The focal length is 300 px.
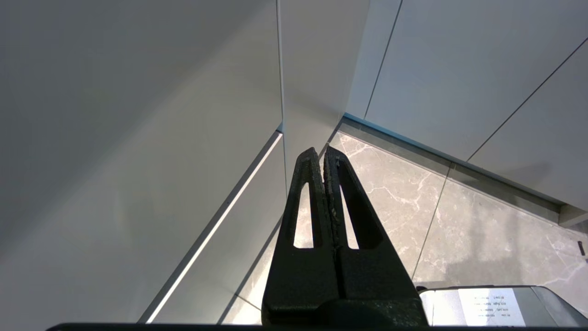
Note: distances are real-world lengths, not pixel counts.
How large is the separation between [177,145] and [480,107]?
2.406 feet

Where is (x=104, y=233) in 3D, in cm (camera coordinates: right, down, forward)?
(-14.7, 5.1, 23.2)

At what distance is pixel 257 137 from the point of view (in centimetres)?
42.0

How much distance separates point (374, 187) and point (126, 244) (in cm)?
81.1

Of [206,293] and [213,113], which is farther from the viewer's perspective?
[206,293]

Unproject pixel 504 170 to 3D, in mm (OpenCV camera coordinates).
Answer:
(599, 6, 835)

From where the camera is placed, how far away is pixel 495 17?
0.554 m

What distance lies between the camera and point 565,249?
84.6 cm

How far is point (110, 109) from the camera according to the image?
0.615ft

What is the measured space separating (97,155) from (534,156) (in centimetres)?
93.2

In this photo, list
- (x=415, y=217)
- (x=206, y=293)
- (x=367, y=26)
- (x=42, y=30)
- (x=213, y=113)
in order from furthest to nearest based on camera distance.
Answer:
1. (x=415, y=217)
2. (x=367, y=26)
3. (x=206, y=293)
4. (x=213, y=113)
5. (x=42, y=30)

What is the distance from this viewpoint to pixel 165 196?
0.282m

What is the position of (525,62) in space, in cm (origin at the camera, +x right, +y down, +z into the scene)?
(46.5, -21.2, 58.9)

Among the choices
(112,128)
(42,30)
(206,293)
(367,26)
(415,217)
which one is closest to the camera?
(42,30)

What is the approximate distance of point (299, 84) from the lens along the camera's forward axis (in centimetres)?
47.7

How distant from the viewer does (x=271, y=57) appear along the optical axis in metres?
0.355

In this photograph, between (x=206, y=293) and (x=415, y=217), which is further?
(x=415, y=217)

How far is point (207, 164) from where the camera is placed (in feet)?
1.076

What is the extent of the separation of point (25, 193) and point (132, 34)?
0.356ft

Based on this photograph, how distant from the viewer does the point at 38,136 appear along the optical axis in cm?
15.6

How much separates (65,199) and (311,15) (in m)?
0.351

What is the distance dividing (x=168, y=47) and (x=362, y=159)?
0.868 metres

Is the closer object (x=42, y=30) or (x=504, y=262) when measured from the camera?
(x=42, y=30)
